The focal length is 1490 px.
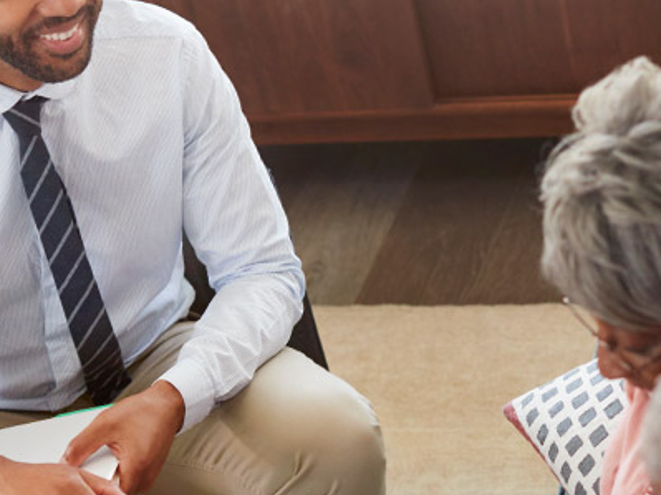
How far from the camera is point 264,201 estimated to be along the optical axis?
1.89 meters

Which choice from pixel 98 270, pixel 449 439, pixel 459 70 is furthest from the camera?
pixel 459 70

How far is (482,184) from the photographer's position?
3.01 m

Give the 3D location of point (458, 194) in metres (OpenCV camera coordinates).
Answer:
(0.26, -0.11, 3.00)

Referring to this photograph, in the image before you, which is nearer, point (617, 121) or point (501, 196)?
point (617, 121)

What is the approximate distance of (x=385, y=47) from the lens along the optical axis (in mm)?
2857

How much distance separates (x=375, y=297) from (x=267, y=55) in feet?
1.81

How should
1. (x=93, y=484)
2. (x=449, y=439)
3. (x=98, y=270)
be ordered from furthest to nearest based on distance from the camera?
(x=449, y=439) > (x=98, y=270) > (x=93, y=484)

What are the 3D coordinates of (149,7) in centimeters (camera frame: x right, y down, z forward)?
(-23, -30, 191)

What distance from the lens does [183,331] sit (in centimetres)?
195

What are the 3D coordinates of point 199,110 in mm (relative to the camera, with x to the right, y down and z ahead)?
(-161, -170, 1868)

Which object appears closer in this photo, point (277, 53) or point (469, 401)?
point (469, 401)

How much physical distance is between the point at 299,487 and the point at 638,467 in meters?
0.61

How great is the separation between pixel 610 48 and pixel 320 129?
25.5 inches

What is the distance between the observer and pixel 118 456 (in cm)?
161

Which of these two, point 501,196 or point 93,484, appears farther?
point 501,196

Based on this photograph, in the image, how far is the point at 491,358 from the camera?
2.49m

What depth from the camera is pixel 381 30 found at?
9.31 ft

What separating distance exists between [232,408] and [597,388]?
0.47 metres

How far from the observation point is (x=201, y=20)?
2.95 m

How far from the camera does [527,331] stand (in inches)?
99.4

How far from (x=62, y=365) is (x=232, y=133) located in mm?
355

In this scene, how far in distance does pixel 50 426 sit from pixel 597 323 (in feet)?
2.60
